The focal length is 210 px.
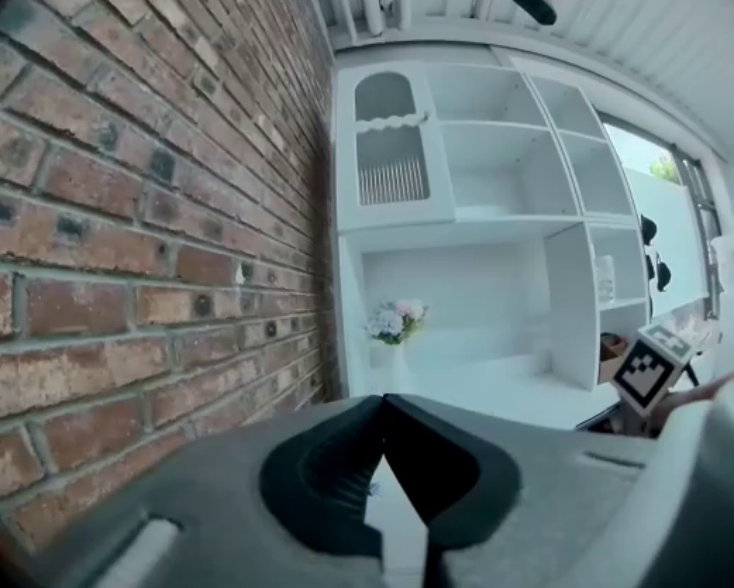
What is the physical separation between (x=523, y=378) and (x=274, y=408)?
0.790 meters

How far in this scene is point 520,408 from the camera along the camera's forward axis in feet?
1.482

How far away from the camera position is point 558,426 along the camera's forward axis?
13.02 inches

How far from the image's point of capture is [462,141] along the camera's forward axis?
0.566 metres

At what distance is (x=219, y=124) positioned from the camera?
0.268 m

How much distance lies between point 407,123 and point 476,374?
2.719 ft

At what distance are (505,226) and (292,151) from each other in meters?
0.643

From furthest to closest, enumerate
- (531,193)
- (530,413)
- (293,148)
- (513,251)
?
(513,251) > (531,193) > (293,148) > (530,413)

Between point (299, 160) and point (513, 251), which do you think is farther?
point (513, 251)

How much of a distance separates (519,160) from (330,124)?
2.846 feet

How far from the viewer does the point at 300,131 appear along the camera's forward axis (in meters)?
0.584

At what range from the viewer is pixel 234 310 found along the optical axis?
0.335 metres

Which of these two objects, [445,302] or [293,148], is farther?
[445,302]

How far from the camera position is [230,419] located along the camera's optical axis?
284 mm

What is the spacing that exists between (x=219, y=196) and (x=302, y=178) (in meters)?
0.374

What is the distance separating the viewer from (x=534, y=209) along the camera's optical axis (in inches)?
24.59

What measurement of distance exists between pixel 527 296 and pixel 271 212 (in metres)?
0.932

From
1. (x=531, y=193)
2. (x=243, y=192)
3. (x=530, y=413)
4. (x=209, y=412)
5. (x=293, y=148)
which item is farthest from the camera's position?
(x=531, y=193)

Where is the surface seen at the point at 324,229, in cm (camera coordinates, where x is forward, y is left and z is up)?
(80.6, 16.6, 25.2)

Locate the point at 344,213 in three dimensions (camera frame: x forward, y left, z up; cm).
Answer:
(52.3, 5.9, 20.5)

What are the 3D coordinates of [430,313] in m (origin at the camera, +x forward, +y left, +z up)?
(0.780, -0.239, -0.075)

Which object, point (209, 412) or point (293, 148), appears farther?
point (293, 148)

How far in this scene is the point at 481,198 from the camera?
708 mm
